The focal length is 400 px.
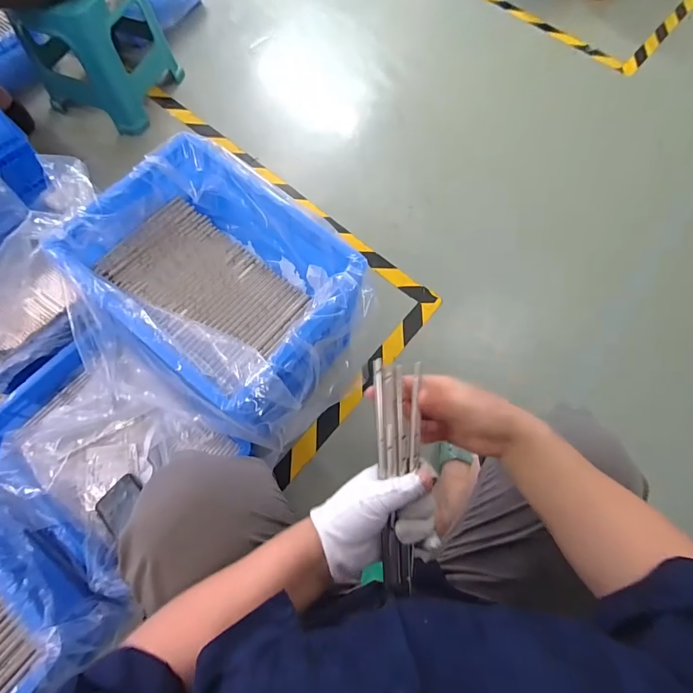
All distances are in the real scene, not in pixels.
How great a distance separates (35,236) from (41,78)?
0.723m

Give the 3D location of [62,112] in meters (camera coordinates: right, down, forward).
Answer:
(-0.816, -0.673, 1.143)

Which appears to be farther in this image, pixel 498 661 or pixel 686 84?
pixel 686 84

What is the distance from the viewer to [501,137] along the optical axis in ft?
4.606

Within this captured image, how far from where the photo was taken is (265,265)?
0.718 metres

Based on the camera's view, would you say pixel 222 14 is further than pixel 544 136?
No

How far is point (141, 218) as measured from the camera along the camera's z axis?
0.710 m

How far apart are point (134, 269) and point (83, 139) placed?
31.89 inches

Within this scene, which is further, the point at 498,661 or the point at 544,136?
the point at 544,136

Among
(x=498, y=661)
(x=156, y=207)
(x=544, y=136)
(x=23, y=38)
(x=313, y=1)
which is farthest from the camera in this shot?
(x=544, y=136)

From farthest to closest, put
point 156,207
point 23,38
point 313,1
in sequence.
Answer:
point 313,1 → point 23,38 → point 156,207

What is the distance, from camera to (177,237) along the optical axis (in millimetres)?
721

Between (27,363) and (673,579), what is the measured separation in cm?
96.5

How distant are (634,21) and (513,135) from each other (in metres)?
0.570

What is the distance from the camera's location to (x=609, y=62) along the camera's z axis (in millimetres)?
1340

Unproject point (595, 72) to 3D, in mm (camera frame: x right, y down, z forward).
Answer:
(846, -930, 1350)

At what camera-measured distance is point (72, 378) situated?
789mm

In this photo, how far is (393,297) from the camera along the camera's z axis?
940mm

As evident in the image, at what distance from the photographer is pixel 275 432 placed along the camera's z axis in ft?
1.792

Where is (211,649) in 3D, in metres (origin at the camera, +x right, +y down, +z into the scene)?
(-0.092, 0.207, 0.272)

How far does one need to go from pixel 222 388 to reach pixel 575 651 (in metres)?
0.448

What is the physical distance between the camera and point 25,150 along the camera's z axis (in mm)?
815

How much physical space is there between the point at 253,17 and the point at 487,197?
0.994m
